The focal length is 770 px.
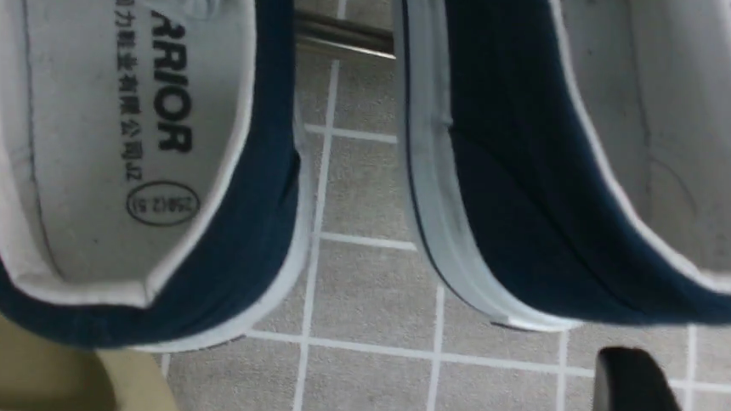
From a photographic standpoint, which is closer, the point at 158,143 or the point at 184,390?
the point at 158,143

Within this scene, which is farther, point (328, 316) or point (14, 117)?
point (328, 316)

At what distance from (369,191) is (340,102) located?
3.6cm

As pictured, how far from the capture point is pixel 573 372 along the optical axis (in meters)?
0.282

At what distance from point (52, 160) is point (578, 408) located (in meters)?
0.204

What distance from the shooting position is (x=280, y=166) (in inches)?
5.56

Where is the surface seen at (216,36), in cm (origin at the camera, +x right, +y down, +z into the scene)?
(-3.3, -3.7, 17.3)

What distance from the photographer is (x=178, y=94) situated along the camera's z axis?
0.171m

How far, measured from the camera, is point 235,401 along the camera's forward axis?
0.922ft

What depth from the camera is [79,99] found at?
0.167 meters

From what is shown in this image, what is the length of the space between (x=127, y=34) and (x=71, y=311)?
70mm

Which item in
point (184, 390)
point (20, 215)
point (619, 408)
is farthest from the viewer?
point (184, 390)

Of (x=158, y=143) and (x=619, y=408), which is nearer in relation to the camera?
(x=619, y=408)

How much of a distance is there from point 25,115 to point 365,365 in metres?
0.159

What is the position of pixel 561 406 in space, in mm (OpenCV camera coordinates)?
(73, 75, 281)

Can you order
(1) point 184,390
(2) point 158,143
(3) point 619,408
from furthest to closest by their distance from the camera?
(1) point 184,390, (2) point 158,143, (3) point 619,408

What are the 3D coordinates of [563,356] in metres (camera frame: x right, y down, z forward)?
(0.074, 0.056, 0.283)

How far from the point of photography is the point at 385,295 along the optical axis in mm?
285

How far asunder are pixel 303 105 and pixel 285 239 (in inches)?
5.77

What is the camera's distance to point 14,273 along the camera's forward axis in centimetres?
13.2

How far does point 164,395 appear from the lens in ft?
0.868

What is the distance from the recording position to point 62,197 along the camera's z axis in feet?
0.524

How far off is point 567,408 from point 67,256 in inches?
7.70
